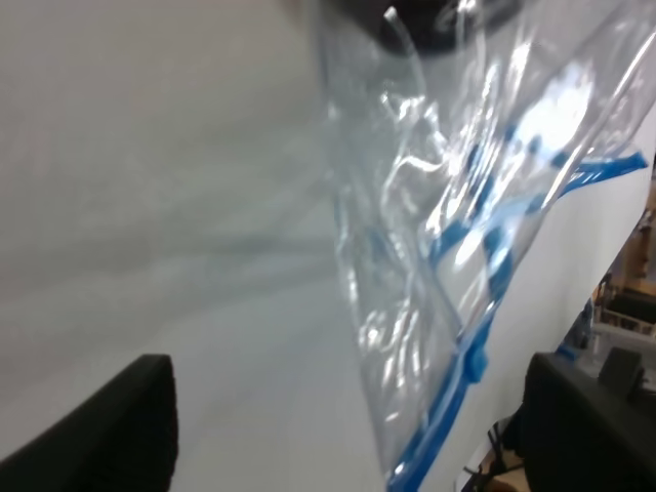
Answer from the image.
How far is the spot at pixel (64, 329) from me, looking through this camera?
14.6 centimetres

When you look at this picture and think about how far things are from the camera, which would you say is nearer, the spot at pixel (267, 111) or the spot at pixel (621, 422)?
The spot at pixel (621, 422)

I want the one farther from the camera, the spot at pixel (223, 455) or the spot at pixel (598, 260).
The spot at pixel (598, 260)

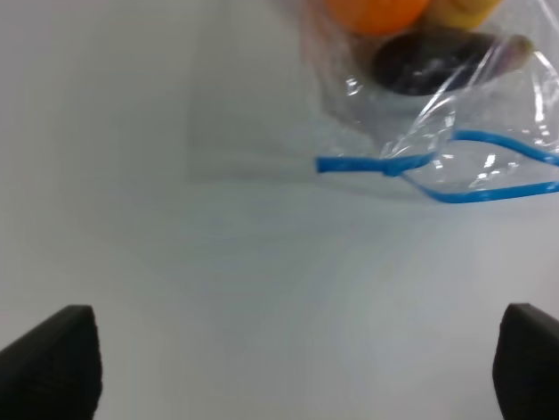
How far is the spot at pixel (352, 300) from me, looking through this camera?
42.8 centimetres

When you look at this picture and think about how far things are from the camera, which would you say is nearer, the spot at pixel (199, 24) or the spot at pixel (533, 78)?
The spot at pixel (199, 24)

I want the one farther from the camera, the spot at pixel (352, 369) or the spot at pixel (59, 158).
The spot at pixel (352, 369)

